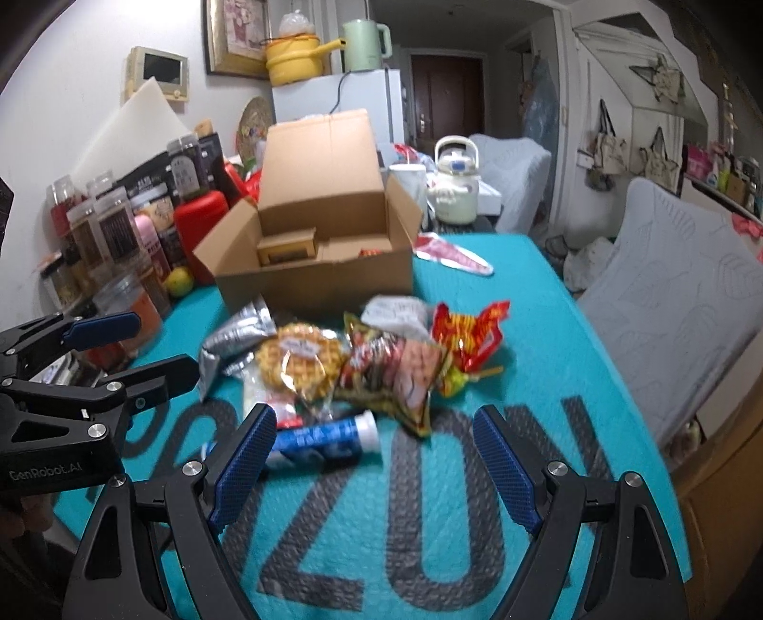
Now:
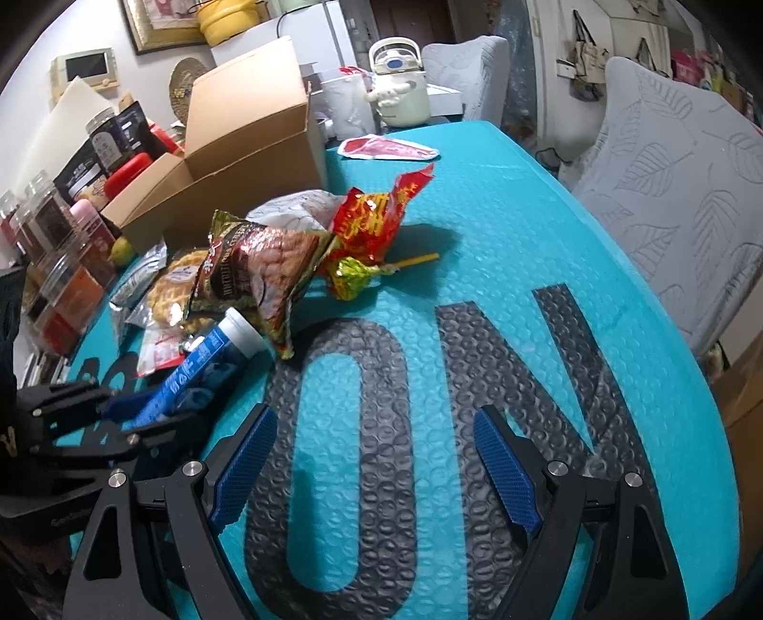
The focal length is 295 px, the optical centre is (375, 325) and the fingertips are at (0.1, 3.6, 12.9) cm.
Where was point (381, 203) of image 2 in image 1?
[470, 325]
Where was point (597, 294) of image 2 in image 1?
[598, 404]
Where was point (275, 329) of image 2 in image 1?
[418, 414]
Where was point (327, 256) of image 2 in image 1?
[448, 367]
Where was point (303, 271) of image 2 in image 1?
[436, 376]
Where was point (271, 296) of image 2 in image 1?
[417, 391]
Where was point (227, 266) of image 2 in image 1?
[377, 366]
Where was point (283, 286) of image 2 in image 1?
[425, 385]
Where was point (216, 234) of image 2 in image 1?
[355, 334]
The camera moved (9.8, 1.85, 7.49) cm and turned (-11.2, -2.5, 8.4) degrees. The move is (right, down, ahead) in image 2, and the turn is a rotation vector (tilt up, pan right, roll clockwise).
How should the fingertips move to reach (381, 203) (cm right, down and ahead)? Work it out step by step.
Match in image 1: (470, 325)
Lens distortion: small
With the camera's turn undone = (470, 325) rotated by (11.2, 2.5, -8.4) degrees = (482, 251)
Parallax in x = 482 - 381 = 101 px
Pixels from centre = 482 - 375 = 107 px
Depth = (focal length × move right - pixels from centre × move ahead) / parallax = (295 × 9.8 - 107 × 7.49) / 101 = (2891 - 801.43) / 101 = 2089.57 / 101 = 20.7 cm
Right of the camera ≈ 0.5 cm
Down from the camera ≈ -9.2 cm
From the fingertips = (right, down, depth) - fingertips = (0.5, -9.2, 20.7) - (0.1, 3.6, 12.9) = (0.4, -12.8, 7.8) cm
Is that point where the fingertips would close? no
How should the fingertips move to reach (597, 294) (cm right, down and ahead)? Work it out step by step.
Match in image 1: (598, 404)
Lens distortion: too large to triangulate
Depth by eye ≈ 14.0 cm
Right of the camera ≈ 13.4 cm
Down from the camera ≈ -1.9 cm
From the fingertips = (right, down, depth) - fingertips = (13.4, -1.9, 14.0) - (0.1, 3.6, 12.9) = (13.3, -5.5, 1.1) cm
Is that point where the fingertips would close? no
